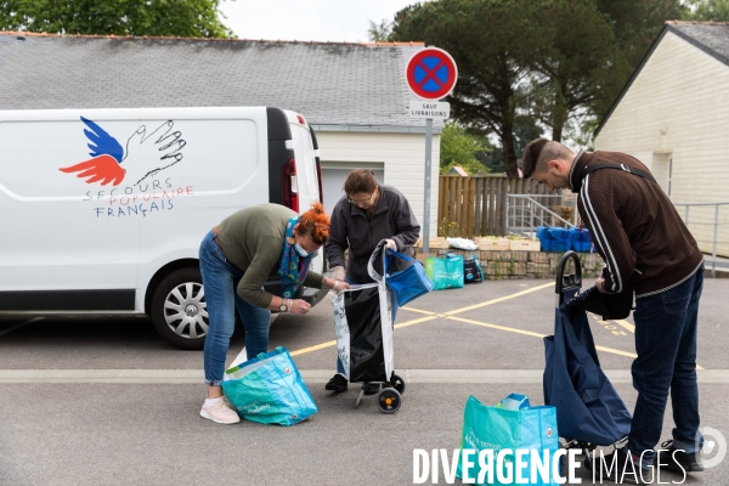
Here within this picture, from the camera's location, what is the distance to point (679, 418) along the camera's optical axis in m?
4.06

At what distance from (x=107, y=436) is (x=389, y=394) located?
179cm

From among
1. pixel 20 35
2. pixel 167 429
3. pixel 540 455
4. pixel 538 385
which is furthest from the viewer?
pixel 20 35

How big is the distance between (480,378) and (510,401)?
213 centimetres

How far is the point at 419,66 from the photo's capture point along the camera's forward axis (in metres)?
9.51

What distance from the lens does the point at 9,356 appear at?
263 inches

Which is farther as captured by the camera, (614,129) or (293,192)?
(614,129)

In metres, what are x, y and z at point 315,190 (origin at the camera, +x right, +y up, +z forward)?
(-0.48, 0.51, 7.38)

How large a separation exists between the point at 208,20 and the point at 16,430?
32.8 meters

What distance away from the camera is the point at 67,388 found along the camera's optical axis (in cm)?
571

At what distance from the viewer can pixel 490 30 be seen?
27.9 metres

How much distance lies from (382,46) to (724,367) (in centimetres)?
1456

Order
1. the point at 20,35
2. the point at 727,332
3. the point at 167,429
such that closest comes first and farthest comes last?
the point at 167,429 < the point at 727,332 < the point at 20,35

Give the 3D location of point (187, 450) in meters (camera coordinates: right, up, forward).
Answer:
(-1.03, -1.20, 4.43)

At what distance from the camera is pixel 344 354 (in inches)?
202

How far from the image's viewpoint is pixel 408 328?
7891 mm

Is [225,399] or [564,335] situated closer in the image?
[564,335]

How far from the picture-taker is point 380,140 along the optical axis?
1481cm

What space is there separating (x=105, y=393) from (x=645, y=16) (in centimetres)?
2934

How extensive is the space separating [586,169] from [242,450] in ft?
8.14

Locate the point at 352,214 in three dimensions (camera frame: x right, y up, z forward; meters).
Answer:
(-0.08, 0.20, 5.38)

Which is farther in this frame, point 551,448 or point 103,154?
point 103,154

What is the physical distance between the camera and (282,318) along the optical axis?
8.41 metres
